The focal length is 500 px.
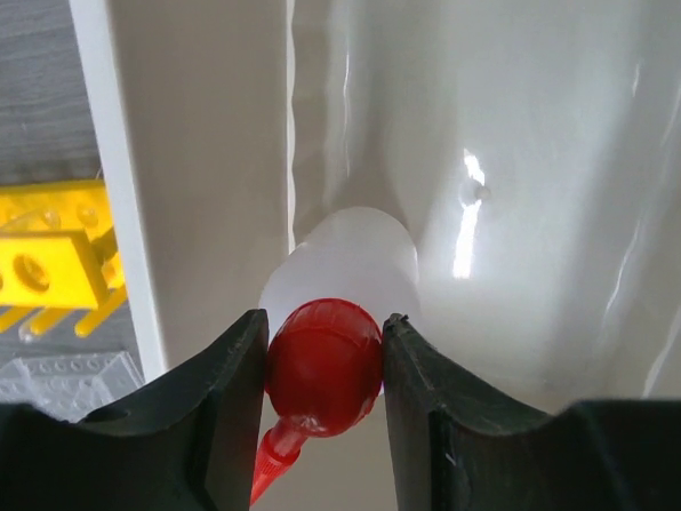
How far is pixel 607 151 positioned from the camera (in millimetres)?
229

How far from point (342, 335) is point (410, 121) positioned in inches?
6.06

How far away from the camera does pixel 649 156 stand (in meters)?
0.224

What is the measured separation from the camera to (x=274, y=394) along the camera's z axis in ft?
0.410

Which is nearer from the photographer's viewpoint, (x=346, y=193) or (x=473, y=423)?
(x=473, y=423)

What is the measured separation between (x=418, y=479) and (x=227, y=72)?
0.145 meters

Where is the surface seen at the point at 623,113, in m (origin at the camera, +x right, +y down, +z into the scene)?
(0.125, -0.063, 0.219)

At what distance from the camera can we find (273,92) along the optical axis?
0.702 ft

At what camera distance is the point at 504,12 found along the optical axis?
0.213m

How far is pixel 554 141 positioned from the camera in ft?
0.763

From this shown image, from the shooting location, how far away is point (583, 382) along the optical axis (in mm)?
289

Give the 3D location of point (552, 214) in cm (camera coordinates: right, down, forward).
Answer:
(10.6, -2.1, 24.9)

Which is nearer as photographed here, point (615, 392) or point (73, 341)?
point (615, 392)

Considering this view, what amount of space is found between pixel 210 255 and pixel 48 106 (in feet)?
0.660

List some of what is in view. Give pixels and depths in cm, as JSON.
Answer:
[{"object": "red-spouted squeeze bottle", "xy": [325, 366], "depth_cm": 12.0}]

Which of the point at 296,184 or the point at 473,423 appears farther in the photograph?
the point at 296,184

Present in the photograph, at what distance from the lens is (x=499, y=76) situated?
0.740ft

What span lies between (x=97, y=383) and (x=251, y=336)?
13.33 inches
